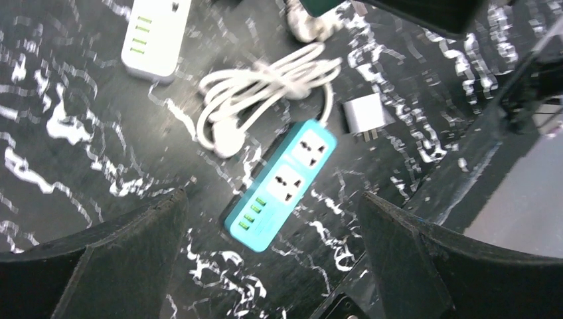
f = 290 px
How wide is the plug at pixel (364, 107), for grasping purposes?
A: 2.1 centimetres
B: 21.7 centimetres
C: 10.0 centimetres
D: 4.6 centimetres
Answer: D
For a two-finger grasp, how wide is the teal power strip at pixel (255, 220)?
A: 5.4 centimetres
B: 10.4 centimetres
Answer: A
What length does the teal power strip at pixel (255, 220) have?
A: 15.8 centimetres
B: 7.6 centimetres
Answer: A
